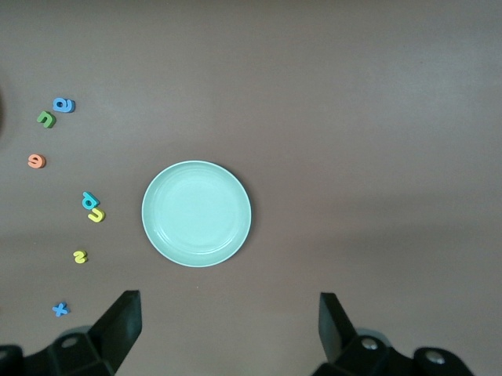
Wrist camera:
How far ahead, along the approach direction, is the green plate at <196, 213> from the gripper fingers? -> About 40.5 centimetres.
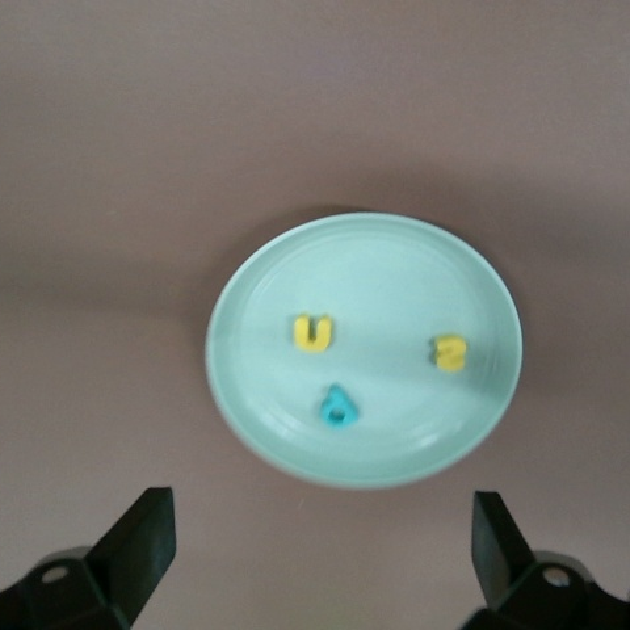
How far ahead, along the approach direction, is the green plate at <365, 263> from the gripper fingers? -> About 16.1 centimetres.
